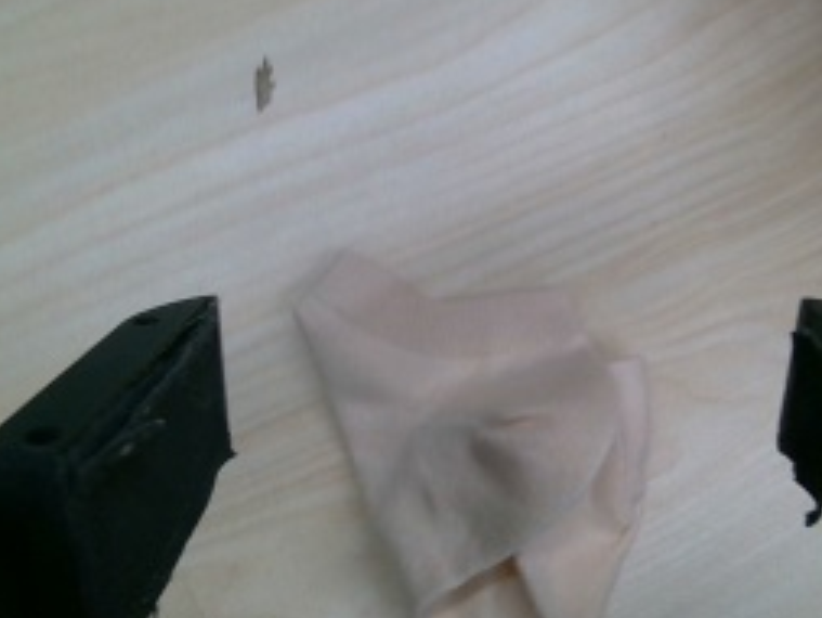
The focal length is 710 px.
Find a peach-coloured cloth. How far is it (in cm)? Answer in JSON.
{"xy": [488, 417], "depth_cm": 20.0}
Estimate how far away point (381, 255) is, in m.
0.20
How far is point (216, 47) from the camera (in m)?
0.21
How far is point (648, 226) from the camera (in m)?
0.21
